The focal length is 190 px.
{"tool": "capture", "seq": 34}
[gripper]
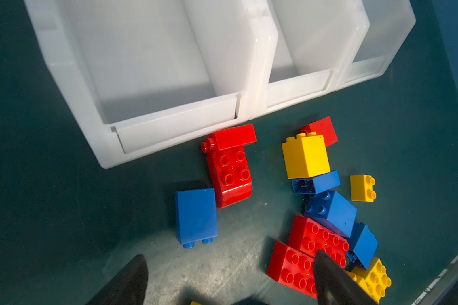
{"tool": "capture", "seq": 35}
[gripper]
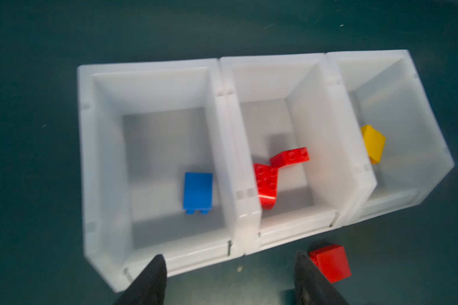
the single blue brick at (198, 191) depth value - 213mm.
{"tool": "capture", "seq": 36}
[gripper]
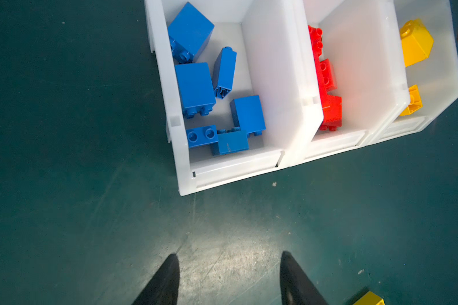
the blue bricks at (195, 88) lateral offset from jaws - Left by 30mm.
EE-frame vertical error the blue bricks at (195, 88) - Up by 50mm.
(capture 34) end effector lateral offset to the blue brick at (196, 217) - Left by 25mm.
